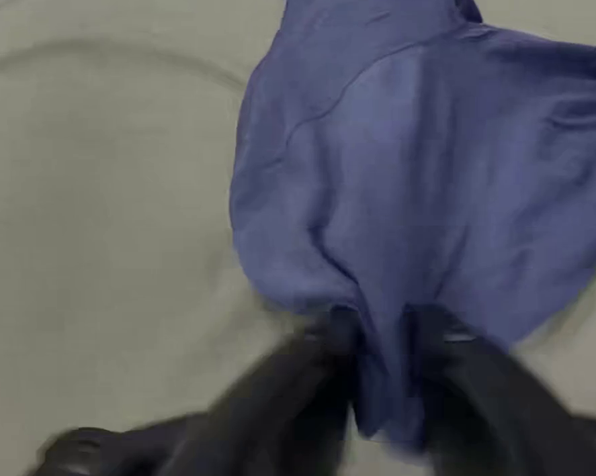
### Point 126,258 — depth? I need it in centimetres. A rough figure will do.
22

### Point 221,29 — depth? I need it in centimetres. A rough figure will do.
31

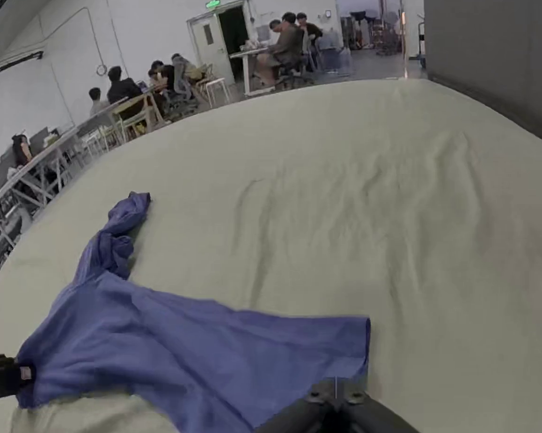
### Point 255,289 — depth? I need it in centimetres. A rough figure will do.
28

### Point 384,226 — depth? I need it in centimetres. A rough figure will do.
31

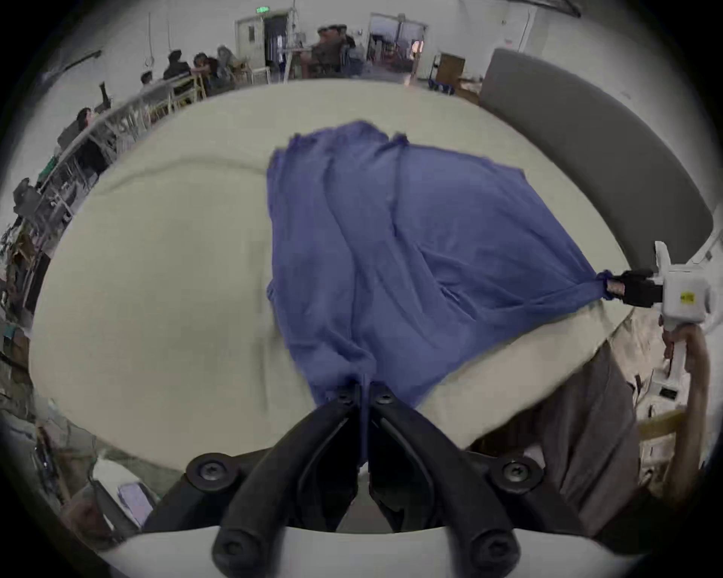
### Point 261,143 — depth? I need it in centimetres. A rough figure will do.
32

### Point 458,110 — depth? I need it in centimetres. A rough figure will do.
67

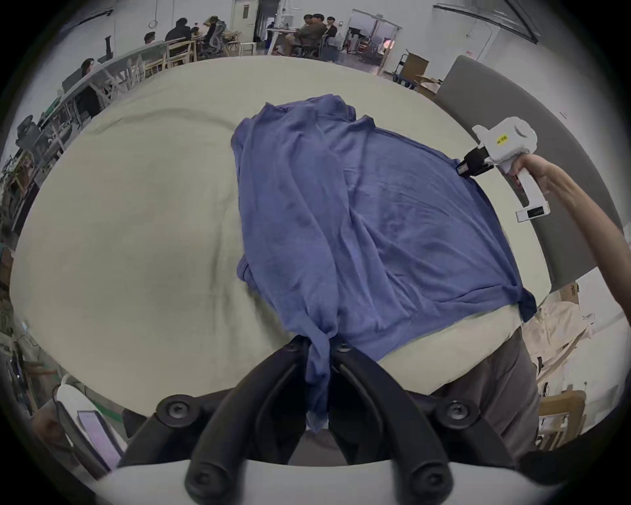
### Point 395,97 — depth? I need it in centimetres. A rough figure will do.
56

